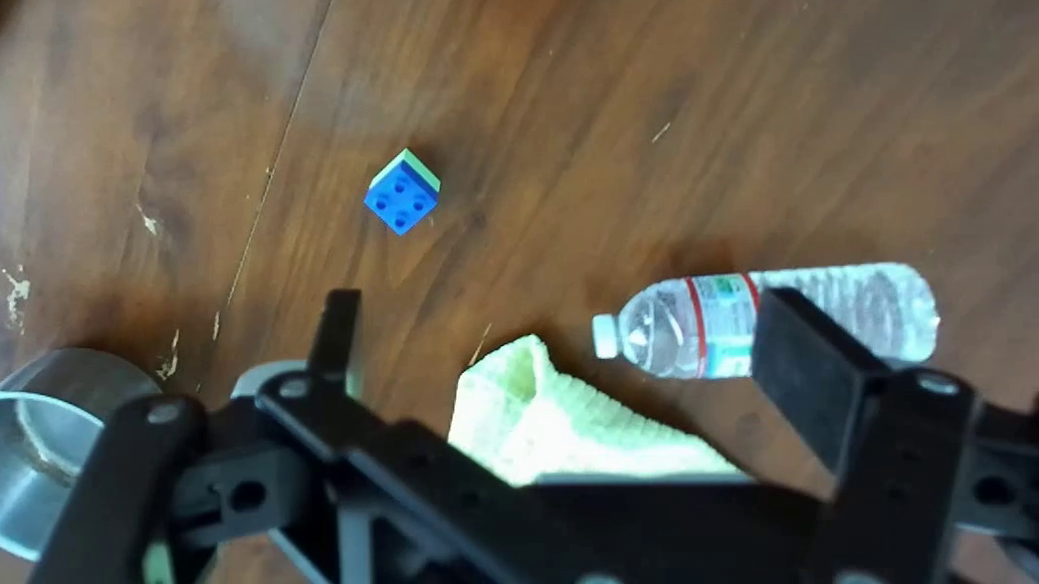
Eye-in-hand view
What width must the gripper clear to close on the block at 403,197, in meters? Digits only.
0.044
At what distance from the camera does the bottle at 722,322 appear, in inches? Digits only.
17.3
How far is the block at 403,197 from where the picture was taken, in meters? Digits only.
0.445
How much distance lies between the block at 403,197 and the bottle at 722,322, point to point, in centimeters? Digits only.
20.6
